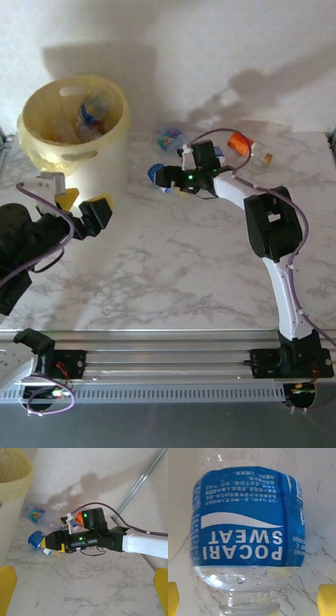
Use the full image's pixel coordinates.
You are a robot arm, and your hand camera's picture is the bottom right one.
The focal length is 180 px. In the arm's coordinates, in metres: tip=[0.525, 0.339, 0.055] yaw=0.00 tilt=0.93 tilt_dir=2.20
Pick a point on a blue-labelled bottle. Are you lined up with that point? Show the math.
Blue-labelled bottle: at (247, 532)
Going straight down, the gripper lands at: (248, 592)
Offset right in the picture ≈ 0.018 m
Offset up in the picture ≈ 0.026 m
Picture right, in the arm's axes = (cos(yaw), sin(yaw)) = (cos(0.00), sin(0.00)) = (1.000, 0.000)
Picture up, in the arm's axes = (-sin(yaw), cos(yaw)) = (0.000, 1.000)
Move = offset right × picture right + offset up × picture up = 0.018 × (1.000, 0.000) + 0.026 × (0.000, 1.000) = (0.018, 0.026) m
Goal = tip + move = (0.525, 0.339) + (0.018, 0.026) = (0.543, 0.365) m
Distance to move = √(0.018² + 0.026²) = 0.032 m
Lined up (within 0.02 m)? 0.032 ≥ 0.02, so no
